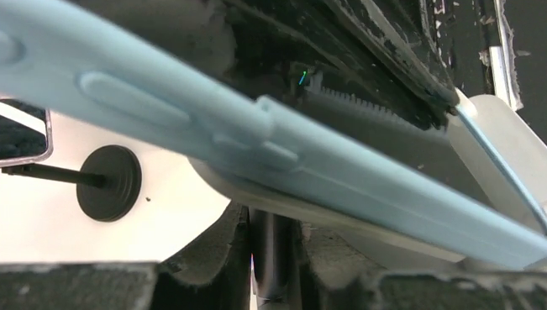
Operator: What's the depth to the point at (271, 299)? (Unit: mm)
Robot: 115 millimeters
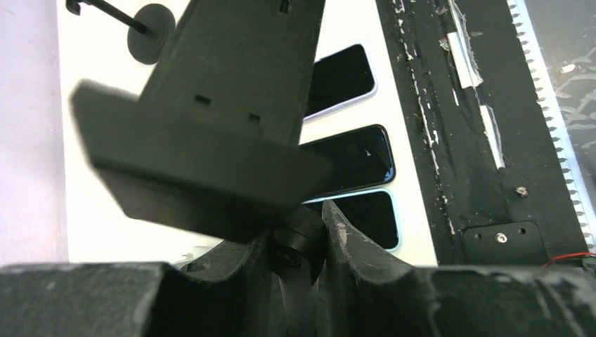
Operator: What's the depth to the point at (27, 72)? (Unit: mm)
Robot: 649 millimeters
